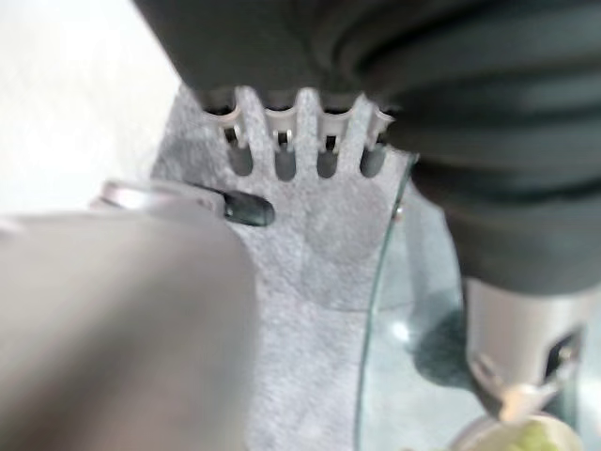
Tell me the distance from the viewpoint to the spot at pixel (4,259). About 134 millimeters
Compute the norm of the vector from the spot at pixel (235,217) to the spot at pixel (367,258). About 330 millimeters
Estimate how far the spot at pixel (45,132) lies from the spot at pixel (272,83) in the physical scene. About 748 millimeters
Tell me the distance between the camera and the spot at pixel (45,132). About 582 millimeters
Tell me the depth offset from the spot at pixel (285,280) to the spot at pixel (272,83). About -630 millimeters
